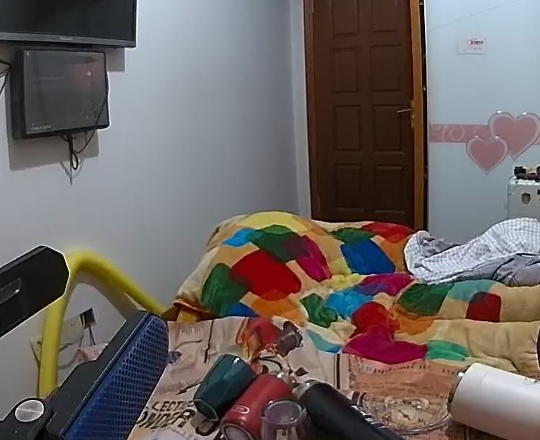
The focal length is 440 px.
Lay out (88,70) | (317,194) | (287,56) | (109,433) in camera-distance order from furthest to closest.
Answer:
1. (317,194)
2. (287,56)
3. (88,70)
4. (109,433)

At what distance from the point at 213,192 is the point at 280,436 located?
194.0cm

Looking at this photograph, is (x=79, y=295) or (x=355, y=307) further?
(x=79, y=295)

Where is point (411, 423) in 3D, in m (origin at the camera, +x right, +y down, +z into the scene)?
(0.176, 0.274, 0.521)

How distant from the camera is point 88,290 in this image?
160.0 centimetres

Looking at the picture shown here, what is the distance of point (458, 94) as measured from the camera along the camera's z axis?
2082mm

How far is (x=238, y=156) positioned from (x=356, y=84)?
3.385 ft

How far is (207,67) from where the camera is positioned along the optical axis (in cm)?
219.6

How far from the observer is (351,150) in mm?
3047

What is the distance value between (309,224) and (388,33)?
1.953m

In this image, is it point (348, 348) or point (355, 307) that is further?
point (355, 307)

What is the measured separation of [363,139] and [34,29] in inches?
90.38

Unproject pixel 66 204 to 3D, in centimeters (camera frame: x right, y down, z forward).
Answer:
(-74.8, -4.7, 149.2)

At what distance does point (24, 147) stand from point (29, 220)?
24.3 cm

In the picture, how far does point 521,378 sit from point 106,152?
159.5 centimetres

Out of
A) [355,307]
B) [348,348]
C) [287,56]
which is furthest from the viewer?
[287,56]

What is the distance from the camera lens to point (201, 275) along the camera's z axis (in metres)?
1.194

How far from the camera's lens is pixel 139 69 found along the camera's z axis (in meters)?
1.762

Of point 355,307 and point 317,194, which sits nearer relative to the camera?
point 355,307

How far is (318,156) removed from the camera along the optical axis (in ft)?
10.446

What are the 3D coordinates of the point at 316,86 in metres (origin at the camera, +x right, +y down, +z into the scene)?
(0.315, -0.949, 3.061)

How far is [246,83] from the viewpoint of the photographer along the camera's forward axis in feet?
8.420

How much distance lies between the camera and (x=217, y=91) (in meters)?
2.302
